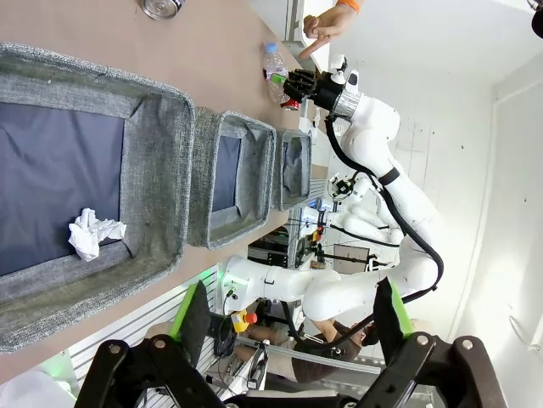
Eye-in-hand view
<question>Which one is more distant from the lens: the spot at pixel (131, 218) or the spot at pixel (80, 324)?
[a] the spot at pixel (131, 218)
[b] the spot at pixel (80, 324)</question>
<answer>[a] the spot at pixel (131, 218)</answer>
<question>Which is the closer of the two, the spot at pixel (373, 354) or the spot at pixel (397, 33)?
[a] the spot at pixel (373, 354)
[b] the spot at pixel (397, 33)</question>
<answer>[b] the spot at pixel (397, 33)</answer>
<question>Can you tell if the spot at pixel (323, 161) is more than 1.1m away from the camera?
[a] Yes
[b] No</question>
<answer>[a] Yes</answer>
<question>please estimate depth for the spot at pixel (497, 201)
[a] 1.7m
[b] 2.6m</question>
<answer>[b] 2.6m</answer>
<question>Quick one: depth of the spot at pixel (484, 324)?
[a] 2.4m
[b] 5.0m
[c] 1.1m
[d] 0.5m</question>
<answer>[a] 2.4m</answer>
